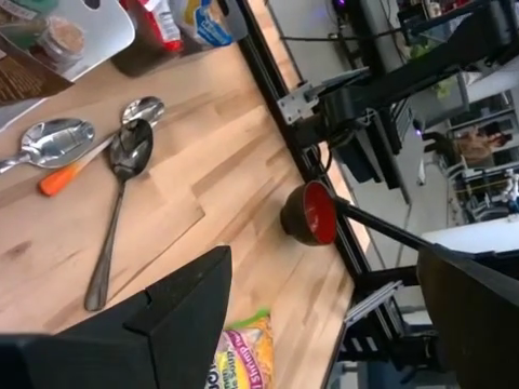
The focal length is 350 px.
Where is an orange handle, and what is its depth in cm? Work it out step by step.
Pixel: (57, 179)
Endpoints: (43, 191), (76, 166)
Span in pixels = √((76 − 43)² + (191 − 166)²) = 41 px
True span ≈ 3.8 cm
Distance from the camera = focal length × true span / span in pixels = 350 × 3.8 / 41 = 32.4 cm
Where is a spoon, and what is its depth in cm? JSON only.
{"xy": [132, 142], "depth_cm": 37.4}
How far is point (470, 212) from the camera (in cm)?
430.3
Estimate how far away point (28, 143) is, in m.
0.300
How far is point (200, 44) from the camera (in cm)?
45.8
